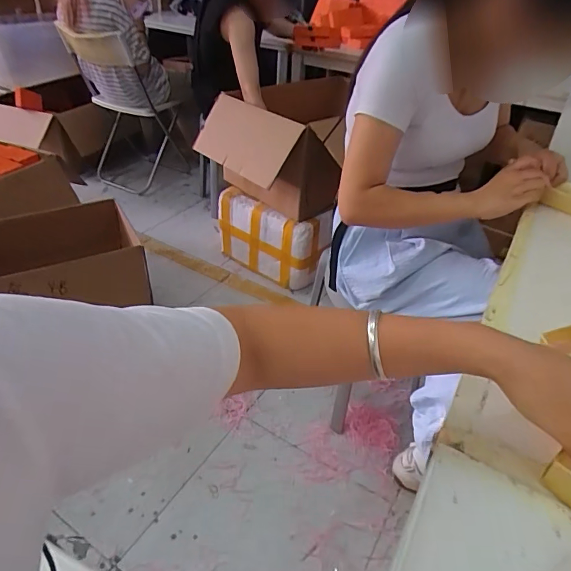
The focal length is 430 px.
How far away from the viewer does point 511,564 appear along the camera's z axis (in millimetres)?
286

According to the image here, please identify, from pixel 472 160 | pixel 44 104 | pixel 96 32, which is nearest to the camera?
pixel 472 160

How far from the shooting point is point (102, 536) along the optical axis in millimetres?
954

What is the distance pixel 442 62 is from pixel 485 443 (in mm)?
666

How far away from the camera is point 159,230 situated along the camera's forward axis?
85.62 inches

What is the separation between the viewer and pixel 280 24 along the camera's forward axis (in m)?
1.894

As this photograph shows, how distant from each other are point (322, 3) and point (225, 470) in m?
2.148

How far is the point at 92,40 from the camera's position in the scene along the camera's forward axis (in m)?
1.936

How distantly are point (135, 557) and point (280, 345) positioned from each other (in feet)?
2.808

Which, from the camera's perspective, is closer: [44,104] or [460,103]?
[460,103]

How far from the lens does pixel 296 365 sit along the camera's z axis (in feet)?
1.130

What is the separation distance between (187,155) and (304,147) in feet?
4.447

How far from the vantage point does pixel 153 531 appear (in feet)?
3.209

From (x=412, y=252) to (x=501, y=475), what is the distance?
540 mm

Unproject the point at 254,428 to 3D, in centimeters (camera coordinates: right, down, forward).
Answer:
(-8.6, 40.7, 121.9)

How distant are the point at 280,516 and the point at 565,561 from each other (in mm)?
843

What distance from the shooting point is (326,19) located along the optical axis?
7.044ft

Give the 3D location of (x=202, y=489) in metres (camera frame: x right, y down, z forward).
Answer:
(-0.205, 0.508, 1.067)

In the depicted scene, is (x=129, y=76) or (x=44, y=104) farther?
(x=44, y=104)

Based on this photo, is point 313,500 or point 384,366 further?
point 313,500

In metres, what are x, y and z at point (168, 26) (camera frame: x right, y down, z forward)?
(-0.681, -1.513, 2.490)

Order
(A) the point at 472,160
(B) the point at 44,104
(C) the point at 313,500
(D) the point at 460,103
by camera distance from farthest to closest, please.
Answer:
(B) the point at 44,104, (C) the point at 313,500, (A) the point at 472,160, (D) the point at 460,103

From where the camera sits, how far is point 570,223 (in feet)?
2.290
